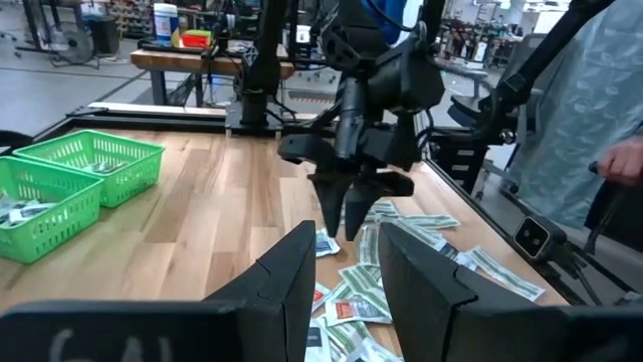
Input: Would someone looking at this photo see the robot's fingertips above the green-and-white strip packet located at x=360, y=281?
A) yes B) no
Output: A
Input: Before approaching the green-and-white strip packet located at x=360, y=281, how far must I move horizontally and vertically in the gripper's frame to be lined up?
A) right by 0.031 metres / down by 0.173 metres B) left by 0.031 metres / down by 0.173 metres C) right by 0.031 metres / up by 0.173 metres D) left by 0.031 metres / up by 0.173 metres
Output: A
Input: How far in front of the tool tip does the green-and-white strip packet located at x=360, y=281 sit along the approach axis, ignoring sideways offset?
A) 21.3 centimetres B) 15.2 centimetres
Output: A
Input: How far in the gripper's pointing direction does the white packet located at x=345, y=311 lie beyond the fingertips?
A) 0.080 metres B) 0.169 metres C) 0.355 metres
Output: B
